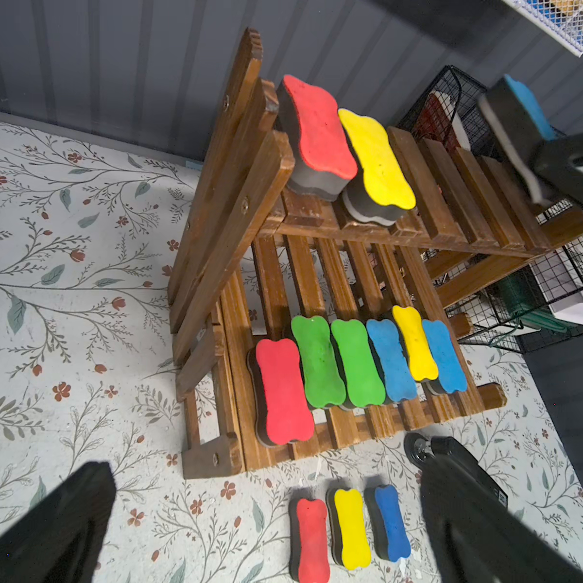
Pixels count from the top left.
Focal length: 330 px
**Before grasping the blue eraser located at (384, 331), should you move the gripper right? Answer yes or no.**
yes

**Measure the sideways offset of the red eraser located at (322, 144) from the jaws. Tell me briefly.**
Something like 3.2 cm to the right.

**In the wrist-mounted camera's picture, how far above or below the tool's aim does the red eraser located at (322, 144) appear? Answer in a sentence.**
Nudge it 7.5 cm up.

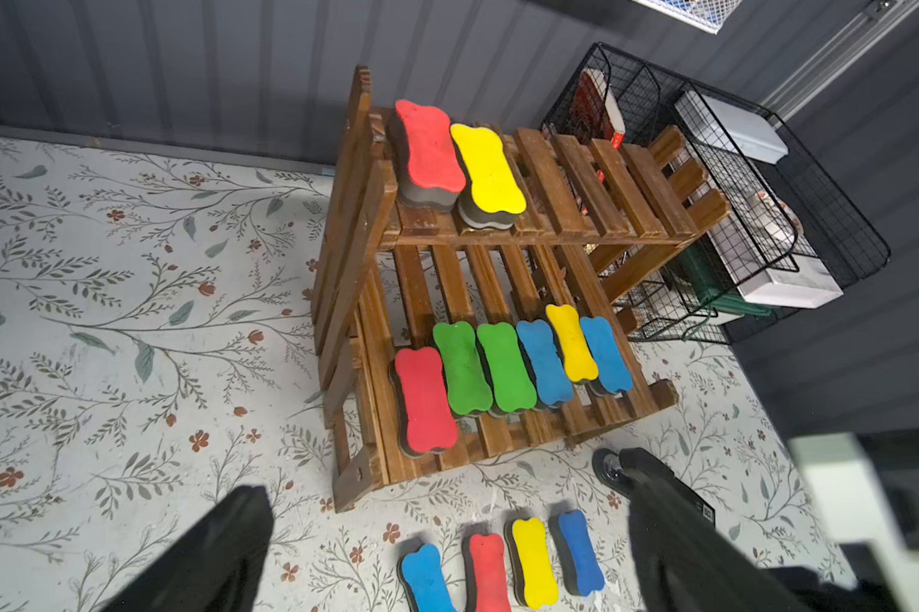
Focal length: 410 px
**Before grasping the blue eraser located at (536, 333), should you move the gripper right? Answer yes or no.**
yes

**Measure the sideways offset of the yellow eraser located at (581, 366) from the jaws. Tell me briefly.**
Something like 12.0 cm to the right.

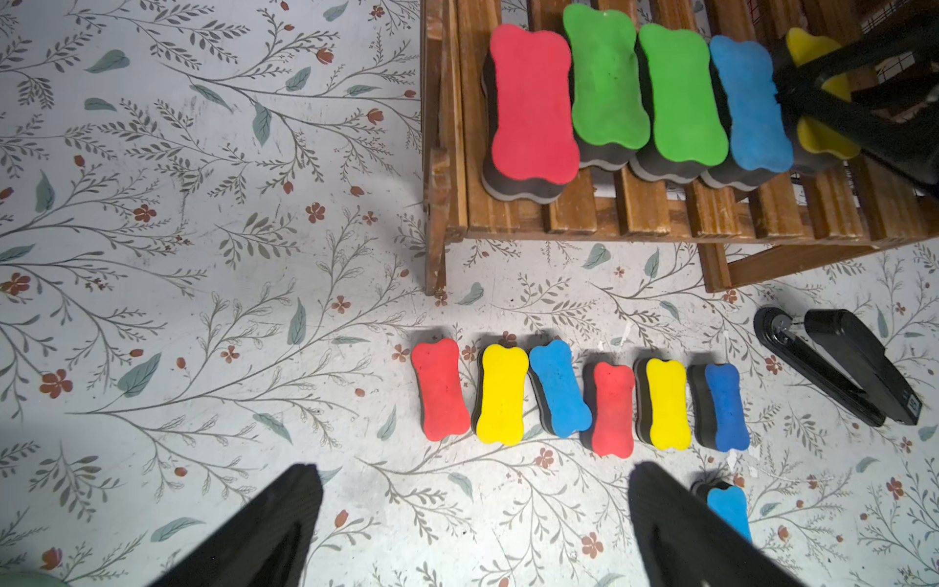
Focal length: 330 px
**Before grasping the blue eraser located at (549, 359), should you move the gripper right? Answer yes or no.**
yes

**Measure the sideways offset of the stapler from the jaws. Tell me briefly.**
Something like 32.2 cm to the right.

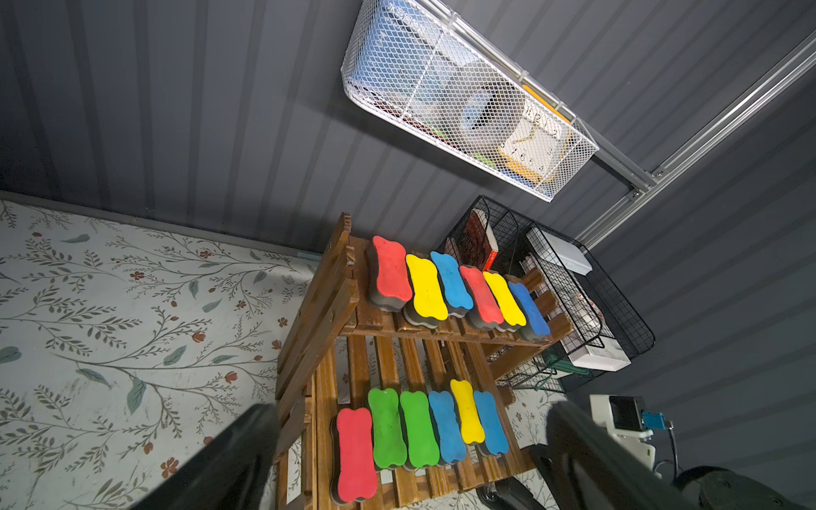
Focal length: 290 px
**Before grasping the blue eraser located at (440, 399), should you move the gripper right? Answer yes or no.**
yes

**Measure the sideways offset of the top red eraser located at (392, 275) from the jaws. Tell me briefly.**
Something like 1.4 cm to the left.

